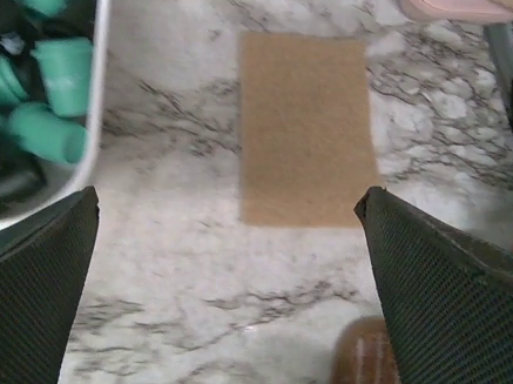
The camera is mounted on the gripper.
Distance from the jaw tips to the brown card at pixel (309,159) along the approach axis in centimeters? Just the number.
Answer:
12.1
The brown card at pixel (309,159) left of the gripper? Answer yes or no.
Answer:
no
